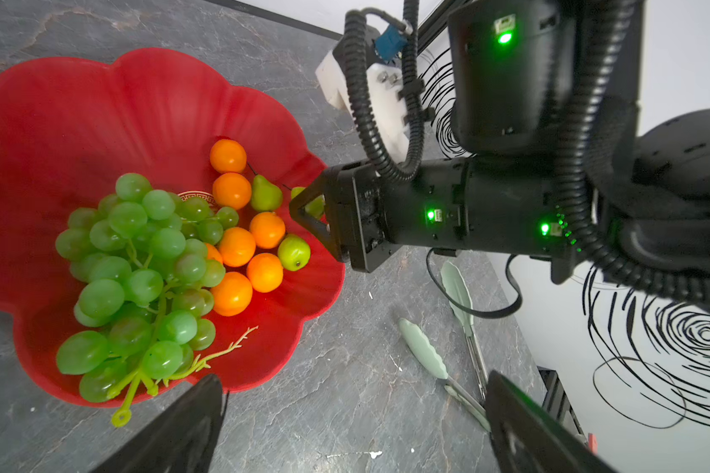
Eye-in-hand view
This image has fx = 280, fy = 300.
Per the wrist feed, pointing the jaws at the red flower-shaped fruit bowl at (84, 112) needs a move up.
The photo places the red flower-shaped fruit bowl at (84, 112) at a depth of twenty centimetres.
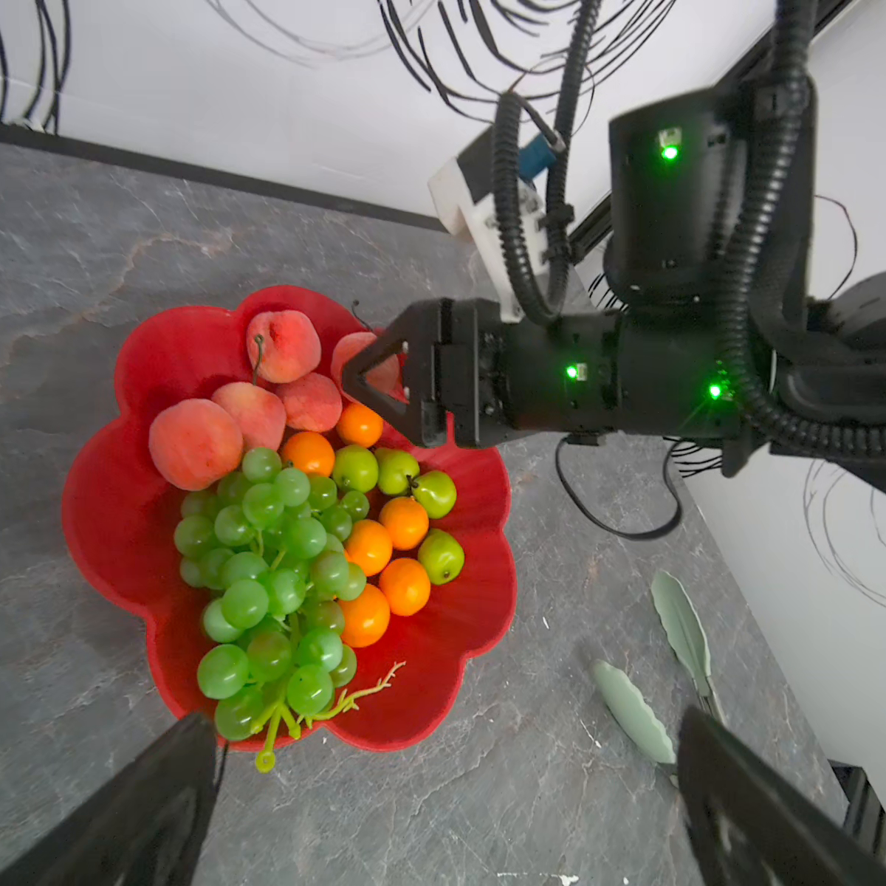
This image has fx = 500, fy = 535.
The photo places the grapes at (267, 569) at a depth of twenty-two centimetres.
